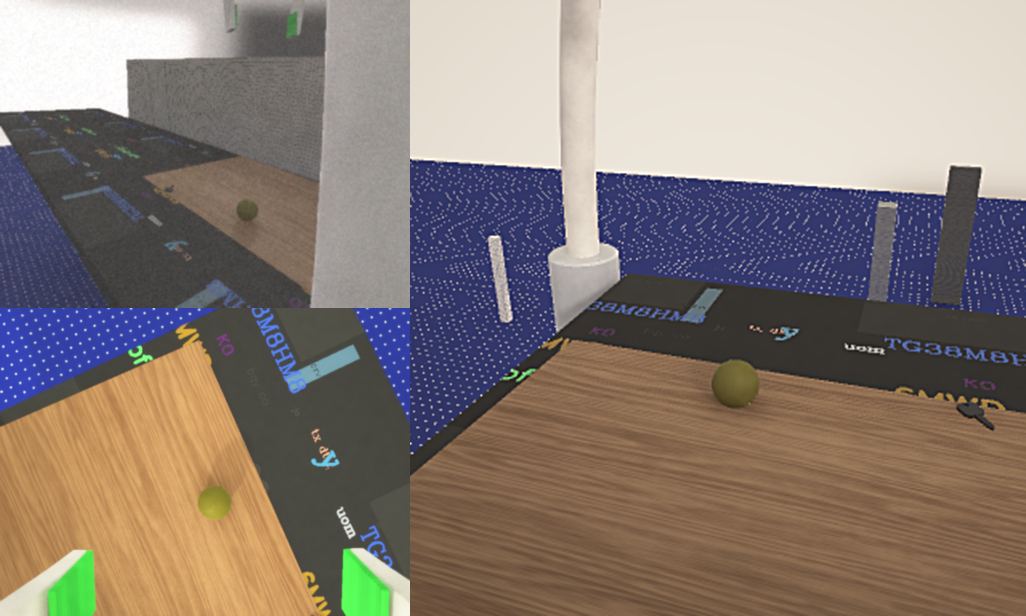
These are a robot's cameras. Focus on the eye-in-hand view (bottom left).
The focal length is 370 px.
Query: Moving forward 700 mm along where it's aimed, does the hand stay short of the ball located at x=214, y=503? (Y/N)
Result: N
